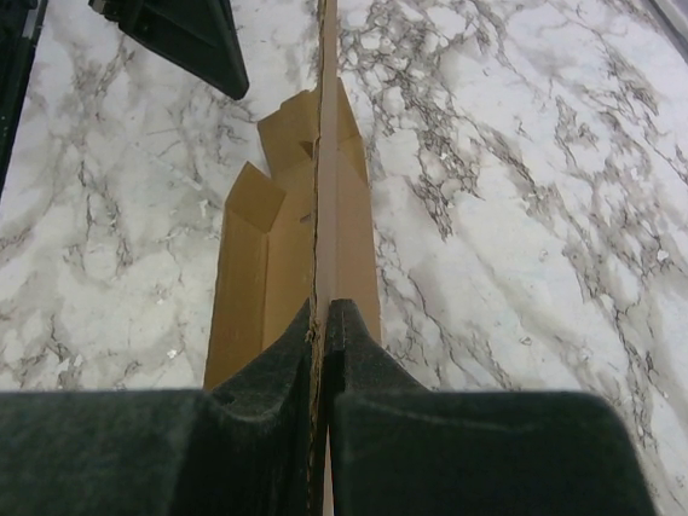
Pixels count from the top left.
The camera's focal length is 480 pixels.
Which one is closer up, the spot at column 11, row 235 or the spot at column 220, row 276?
The spot at column 220, row 276

What's the length of the vector from the spot at column 220, row 276 to the spot at column 479, row 152 in millimeters?
~272 mm

Say the depth of the spot at column 479, row 152. Report lengths in millimeters.
~445 mm

depth check: the spot at column 622, row 370 beyond the spot at column 664, row 220? Answer yes or no.
No

Estimate the true distance between the spot at column 622, row 370 and the spot at column 664, row 220. Report lengths in millimeters.
~154 mm

What's the z-distance of the spot at column 173, row 255 from the camera in millimeters?
~391 mm

